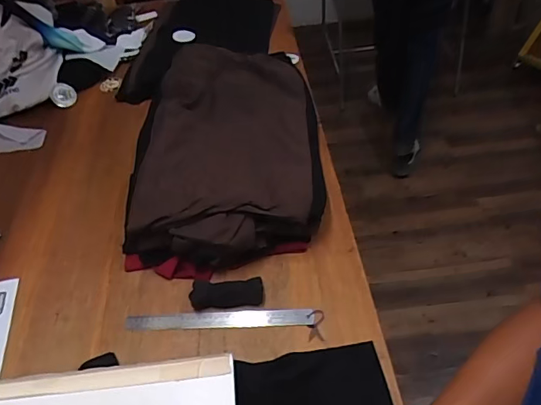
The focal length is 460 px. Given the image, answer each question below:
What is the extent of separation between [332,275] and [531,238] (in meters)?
1.317

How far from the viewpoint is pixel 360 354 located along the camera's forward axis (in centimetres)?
72.4

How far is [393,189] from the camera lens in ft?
6.485

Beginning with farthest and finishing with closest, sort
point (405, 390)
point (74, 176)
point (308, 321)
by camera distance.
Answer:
point (405, 390), point (74, 176), point (308, 321)

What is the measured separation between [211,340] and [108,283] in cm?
23.0

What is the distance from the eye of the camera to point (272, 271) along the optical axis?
33.13 inches

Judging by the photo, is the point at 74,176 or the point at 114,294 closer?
the point at 114,294

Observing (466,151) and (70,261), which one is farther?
(466,151)

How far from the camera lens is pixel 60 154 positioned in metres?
1.087

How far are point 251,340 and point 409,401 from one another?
0.861 metres

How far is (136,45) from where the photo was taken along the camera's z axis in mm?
1352

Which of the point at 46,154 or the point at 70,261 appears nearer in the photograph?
the point at 70,261

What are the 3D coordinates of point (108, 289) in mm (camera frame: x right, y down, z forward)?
(-297, 161, 838)

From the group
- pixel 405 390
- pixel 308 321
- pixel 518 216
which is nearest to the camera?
pixel 308 321

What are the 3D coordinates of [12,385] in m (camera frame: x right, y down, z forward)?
(-0.319, 0.227, 0.564)

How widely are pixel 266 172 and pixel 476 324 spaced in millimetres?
1108

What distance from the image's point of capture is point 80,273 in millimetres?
867

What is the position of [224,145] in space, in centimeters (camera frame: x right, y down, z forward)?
(-9.3, -11.6, 92.3)

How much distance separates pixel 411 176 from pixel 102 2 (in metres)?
1.392

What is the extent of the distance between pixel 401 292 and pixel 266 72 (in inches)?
39.76

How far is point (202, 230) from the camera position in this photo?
78.7 centimetres

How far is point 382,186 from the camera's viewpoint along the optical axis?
1981mm

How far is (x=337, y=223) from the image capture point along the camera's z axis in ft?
3.014
